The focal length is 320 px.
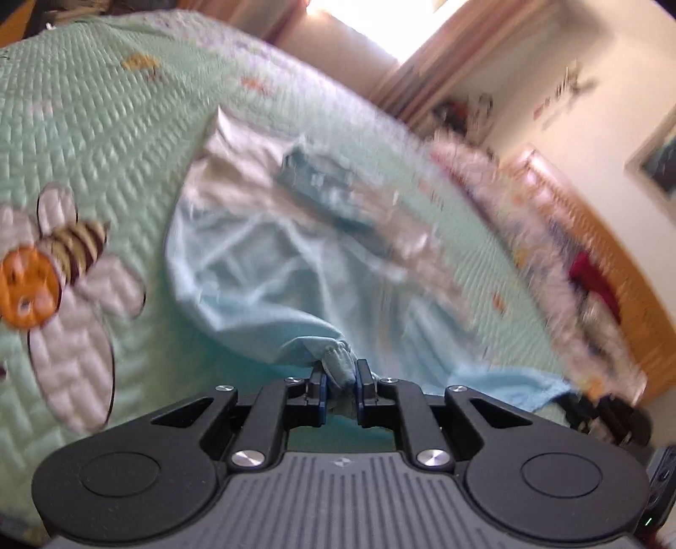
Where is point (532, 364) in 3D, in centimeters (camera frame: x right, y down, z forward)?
(42.7, 15.9, 60.1)

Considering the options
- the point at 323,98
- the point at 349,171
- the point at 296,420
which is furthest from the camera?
the point at 323,98

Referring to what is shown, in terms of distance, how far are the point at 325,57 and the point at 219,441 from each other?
2.528m

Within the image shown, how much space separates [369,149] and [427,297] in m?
0.538

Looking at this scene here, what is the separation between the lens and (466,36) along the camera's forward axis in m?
1.727

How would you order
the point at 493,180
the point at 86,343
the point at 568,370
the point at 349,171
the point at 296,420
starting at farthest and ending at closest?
the point at 493,180 → the point at 568,370 → the point at 349,171 → the point at 86,343 → the point at 296,420

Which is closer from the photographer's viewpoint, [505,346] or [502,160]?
[505,346]

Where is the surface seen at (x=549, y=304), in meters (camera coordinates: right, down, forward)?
(0.722, 0.039, 0.931)

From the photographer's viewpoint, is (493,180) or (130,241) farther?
(493,180)

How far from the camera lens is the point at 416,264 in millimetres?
470

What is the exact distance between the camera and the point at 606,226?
1222 mm

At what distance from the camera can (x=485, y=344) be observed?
1.586 ft

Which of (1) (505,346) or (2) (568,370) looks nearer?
(1) (505,346)

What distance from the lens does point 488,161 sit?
157.1 cm

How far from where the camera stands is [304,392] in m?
0.110

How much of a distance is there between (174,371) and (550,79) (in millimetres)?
2958

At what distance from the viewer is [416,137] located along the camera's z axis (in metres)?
2.273

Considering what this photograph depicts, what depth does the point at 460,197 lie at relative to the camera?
1.254 m

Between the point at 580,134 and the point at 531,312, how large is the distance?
1692mm

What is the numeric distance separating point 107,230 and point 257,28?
2262 millimetres

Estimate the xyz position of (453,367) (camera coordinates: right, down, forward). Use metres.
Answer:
(0.136, 0.090, 0.360)

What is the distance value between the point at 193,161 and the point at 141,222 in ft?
0.394

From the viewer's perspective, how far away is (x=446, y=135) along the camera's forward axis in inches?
83.51
